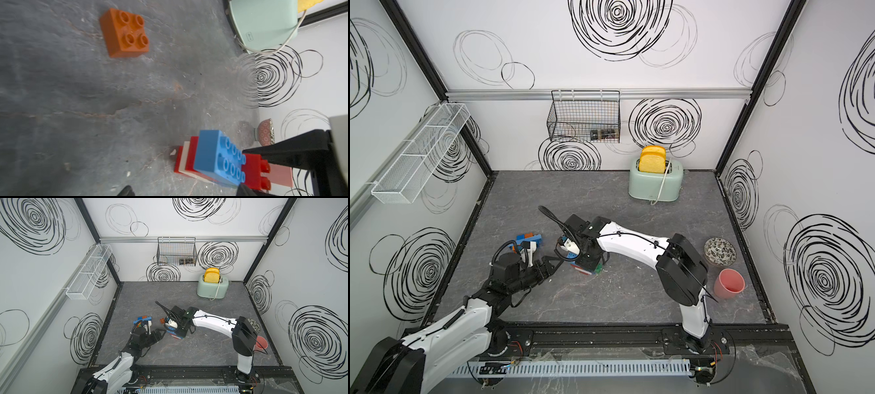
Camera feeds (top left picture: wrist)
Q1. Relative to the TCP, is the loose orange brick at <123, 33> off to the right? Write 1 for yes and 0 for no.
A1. 0

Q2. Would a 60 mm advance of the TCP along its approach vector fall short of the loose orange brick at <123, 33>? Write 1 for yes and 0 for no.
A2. 1

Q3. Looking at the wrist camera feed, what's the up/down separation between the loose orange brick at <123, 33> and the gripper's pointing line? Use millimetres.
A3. 81 mm up

